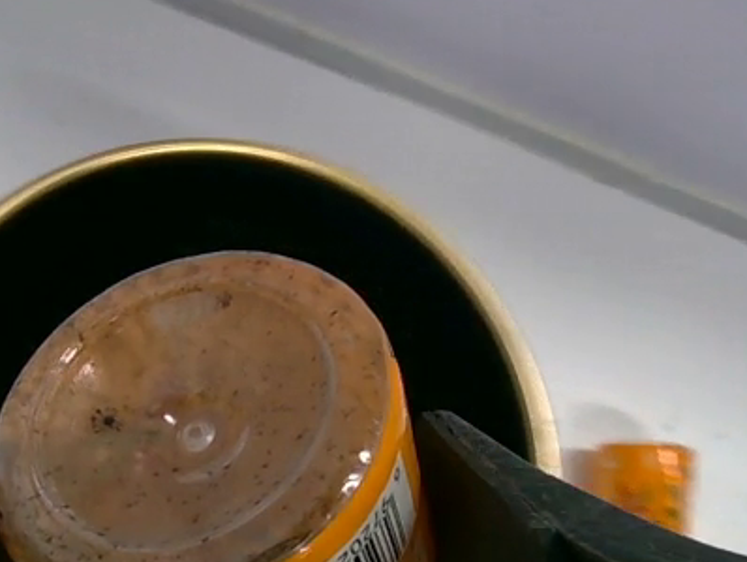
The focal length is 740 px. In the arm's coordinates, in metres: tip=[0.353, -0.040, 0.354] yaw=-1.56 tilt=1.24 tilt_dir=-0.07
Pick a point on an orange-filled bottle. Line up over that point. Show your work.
Orange-filled bottle: pixel (207, 487)
Spot straight below the gripper: (239, 423)
Error right in the picture: about -0.011 m
Error up in the picture: about -0.020 m
Picture right, in the arm's axes = (cos(yaw), sin(yaw)) = (cos(-1.56), sin(-1.56)) = (0.011, -1.000)
Picture up, in the arm's axes = (-sin(yaw), cos(yaw)) = (1.000, 0.011)
Move = error right * picture right + error up * picture up = -0.011 * (0.011, -1.000) + (-0.020) * (1.000, 0.011) = (-0.020, 0.011) m
New position = tip + move = (0.353, -0.040) + (-0.020, 0.011) = (0.333, -0.029) m
Length of the move = sqrt((-0.020)^2 + 0.011^2) = 0.023 m
Lined up before the move (within 0.02 m)? 0.023 >= 0.02, so no
